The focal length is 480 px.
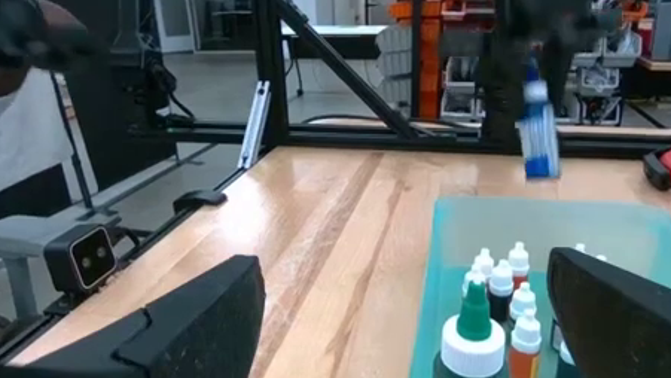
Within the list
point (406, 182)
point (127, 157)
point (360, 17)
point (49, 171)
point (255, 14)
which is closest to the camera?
point (406, 182)

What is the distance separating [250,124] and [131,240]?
290 millimetres

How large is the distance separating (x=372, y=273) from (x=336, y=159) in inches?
12.70

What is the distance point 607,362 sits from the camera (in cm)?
8.3

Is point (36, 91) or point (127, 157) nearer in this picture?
point (36, 91)

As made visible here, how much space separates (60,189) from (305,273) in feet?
8.05

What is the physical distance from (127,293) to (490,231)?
0.31 meters

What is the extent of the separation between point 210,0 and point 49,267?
4436 mm

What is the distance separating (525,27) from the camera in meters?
0.43

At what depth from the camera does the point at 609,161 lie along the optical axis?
0.67m

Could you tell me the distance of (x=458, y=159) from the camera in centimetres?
70.6

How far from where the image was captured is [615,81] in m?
1.93

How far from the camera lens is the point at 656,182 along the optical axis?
566mm

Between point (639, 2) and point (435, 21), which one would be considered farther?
point (435, 21)

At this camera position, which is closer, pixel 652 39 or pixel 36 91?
pixel 652 39

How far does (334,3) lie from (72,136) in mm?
2649

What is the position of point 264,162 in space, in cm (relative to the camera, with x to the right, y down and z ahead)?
(-10.6, -3.9, 73.2)

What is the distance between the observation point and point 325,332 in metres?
0.36

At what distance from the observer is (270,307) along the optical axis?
39.5 centimetres

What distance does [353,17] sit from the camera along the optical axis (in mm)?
4321

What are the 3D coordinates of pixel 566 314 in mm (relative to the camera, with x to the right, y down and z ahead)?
(47, 26, 97)

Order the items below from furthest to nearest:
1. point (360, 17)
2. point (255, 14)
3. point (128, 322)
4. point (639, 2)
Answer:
point (360, 17), point (639, 2), point (255, 14), point (128, 322)

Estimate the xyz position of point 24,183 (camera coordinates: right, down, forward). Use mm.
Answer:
(-1444, -25, 2305)
